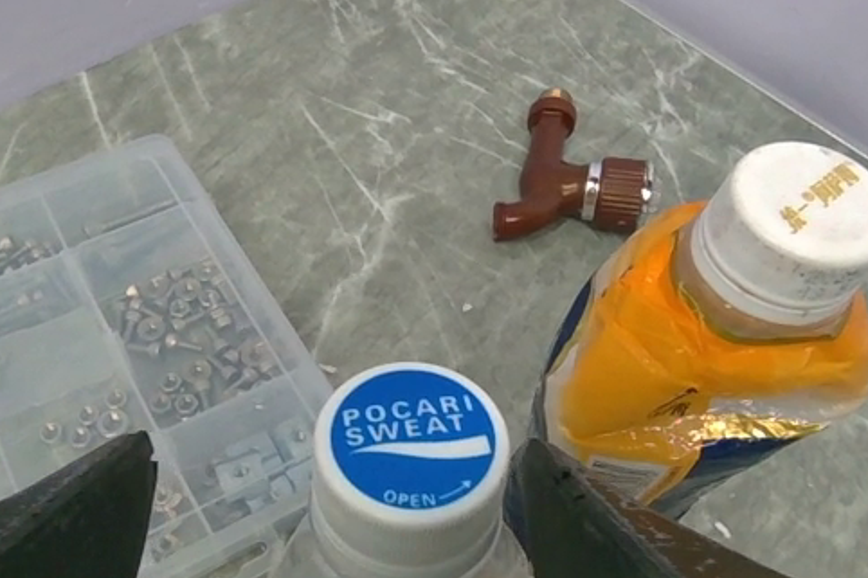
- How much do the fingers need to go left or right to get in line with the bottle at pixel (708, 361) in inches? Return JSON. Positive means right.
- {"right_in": 2.9}
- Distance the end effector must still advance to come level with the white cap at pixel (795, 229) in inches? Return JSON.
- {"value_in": 0.9}
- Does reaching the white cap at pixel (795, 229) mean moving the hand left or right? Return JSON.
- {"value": "right"}
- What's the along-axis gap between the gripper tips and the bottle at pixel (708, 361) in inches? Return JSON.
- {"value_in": 0.7}
